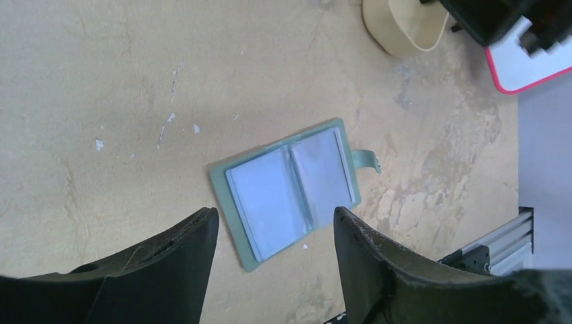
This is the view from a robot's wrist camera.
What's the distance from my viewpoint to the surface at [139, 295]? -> 6.9 centimetres
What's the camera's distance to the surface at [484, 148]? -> 50.1 centimetres
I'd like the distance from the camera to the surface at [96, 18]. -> 20.3 centimetres
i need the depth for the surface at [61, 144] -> 19.6 centimetres
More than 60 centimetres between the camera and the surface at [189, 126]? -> nope
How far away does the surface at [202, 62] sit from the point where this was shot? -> 24.4 centimetres
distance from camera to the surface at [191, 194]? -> 24.4 centimetres
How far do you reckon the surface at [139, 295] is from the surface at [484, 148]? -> 57.6 centimetres
